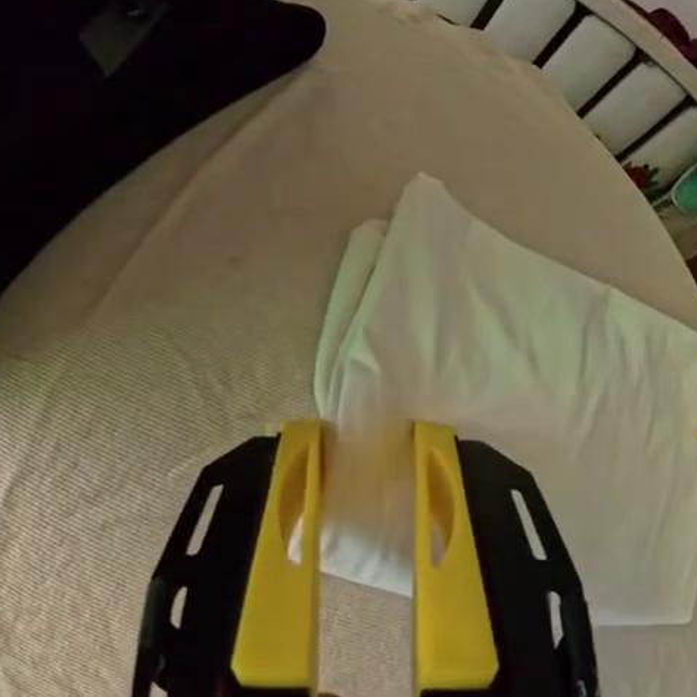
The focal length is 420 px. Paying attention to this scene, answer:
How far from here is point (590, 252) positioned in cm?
29.6

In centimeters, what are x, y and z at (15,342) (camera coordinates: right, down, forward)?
(-16.3, -1.1, 16.9)

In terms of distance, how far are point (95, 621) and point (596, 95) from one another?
3.554ft

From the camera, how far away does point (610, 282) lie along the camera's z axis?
29.1cm

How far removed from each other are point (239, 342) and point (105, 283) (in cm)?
7.6

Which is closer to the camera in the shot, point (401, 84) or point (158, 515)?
point (158, 515)

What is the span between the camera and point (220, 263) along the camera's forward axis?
210 millimetres

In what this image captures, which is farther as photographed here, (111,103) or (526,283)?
(526,283)

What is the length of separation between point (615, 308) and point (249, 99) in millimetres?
296

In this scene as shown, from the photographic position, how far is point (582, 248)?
0.294m

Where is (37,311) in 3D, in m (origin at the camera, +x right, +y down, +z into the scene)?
(-0.154, -0.025, 0.177)

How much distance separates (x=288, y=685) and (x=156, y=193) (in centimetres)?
23.6

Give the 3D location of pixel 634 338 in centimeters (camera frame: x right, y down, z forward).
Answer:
(21.4, -1.6, 27.2)

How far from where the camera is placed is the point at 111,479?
0.161 m

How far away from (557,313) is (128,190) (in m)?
0.271

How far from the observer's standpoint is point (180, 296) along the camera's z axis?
19.9 cm

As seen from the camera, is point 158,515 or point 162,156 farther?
point 162,156

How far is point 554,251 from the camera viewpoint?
0.923 ft

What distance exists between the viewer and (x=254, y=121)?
0.817 ft

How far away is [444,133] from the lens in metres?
0.293

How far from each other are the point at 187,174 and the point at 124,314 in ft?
0.299
